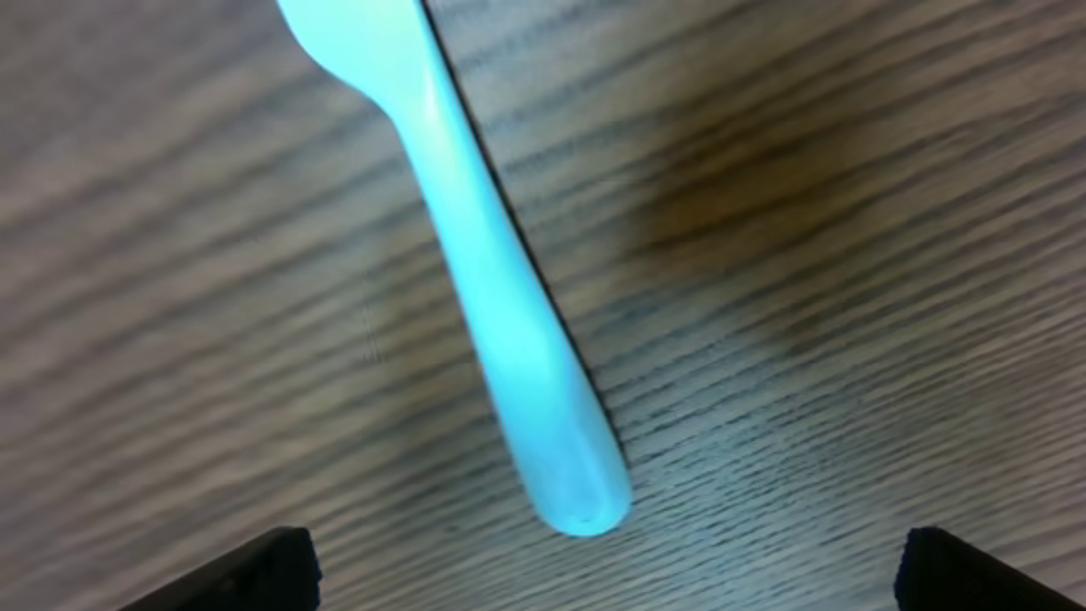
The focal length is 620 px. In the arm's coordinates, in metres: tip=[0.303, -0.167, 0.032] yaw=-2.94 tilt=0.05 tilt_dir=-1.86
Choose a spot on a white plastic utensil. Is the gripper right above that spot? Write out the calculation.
White plastic utensil: pixel (366, 36)
Where the gripper would land: (594, 442)
Gap right in the image ≈ -0.039 m
Gap up in the image ≈ 0.076 m
Image right, in the arm's axes = (cos(yaw), sin(yaw)) = (cos(-2.94), sin(-2.94)) = (-0.980, -0.200)
Image up, in the arm's axes = (-sin(yaw), cos(yaw)) = (0.200, -0.980)
Move = gap right * image right + gap up * image up = -0.039 * (-0.980, -0.200) + 0.076 * (0.200, -0.980) = (0.053, -0.067) m
Target = tip + move = (0.303, -0.167) + (0.053, -0.067) = (0.356, -0.234) m
Length of the move = sqrt(0.053^2 + (-0.067)^2) = 0.085 m
Lined up (within 0.02 m)? 0.085 >= 0.02, so no
